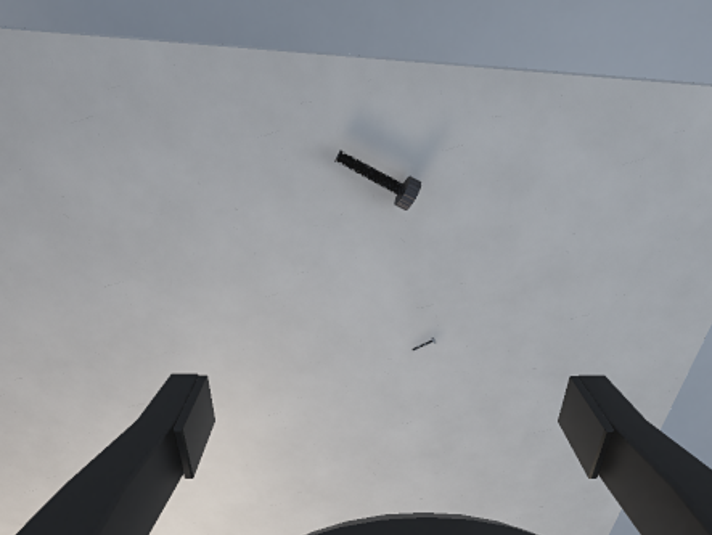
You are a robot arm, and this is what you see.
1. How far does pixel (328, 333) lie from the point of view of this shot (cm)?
47.9 centimeters.
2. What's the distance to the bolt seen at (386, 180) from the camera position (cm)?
38.8 centimeters.
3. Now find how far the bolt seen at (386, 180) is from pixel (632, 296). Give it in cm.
28.3 centimeters.
